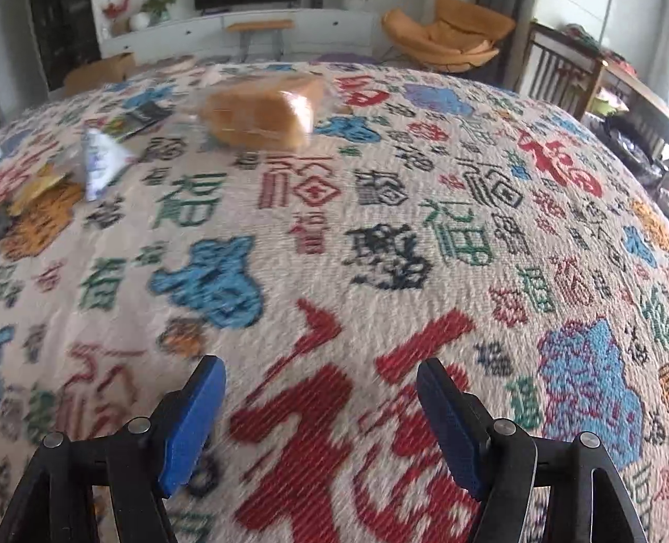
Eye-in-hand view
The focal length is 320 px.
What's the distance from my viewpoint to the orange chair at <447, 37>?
~155.6 centimetres
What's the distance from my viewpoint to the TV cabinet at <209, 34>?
~195.9 centimetres
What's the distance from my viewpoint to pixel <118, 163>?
~20.4 centimetres
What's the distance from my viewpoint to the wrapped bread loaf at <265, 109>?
~19.5 centimetres
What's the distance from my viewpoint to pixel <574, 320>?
~15.9 centimetres
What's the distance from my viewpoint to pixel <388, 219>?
~19.3 centimetres
